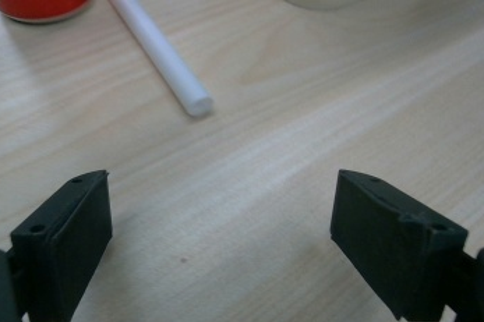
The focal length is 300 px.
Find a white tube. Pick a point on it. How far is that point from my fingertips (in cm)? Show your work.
Where the fingertips would meet: pixel (225, 187), depth ≈ 11.4 cm
White tube: pixel (191, 94), depth ≈ 13.1 cm
Forward = object depth - fingertip depth = 13.1 - 11.4 = 1.7 cm
Right of the fingertips ≈ -1.3 cm
Down from the fingertips ≈ -3.9 cm
Straight-line distance = sqrt(forward^2 + right^2 + down^2) = sqrt(1.7^2 + (-1.3)^2 + (-3.9)^2) = 4.4 cm
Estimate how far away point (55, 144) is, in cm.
12.7
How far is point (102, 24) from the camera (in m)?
0.168
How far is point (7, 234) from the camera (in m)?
0.106
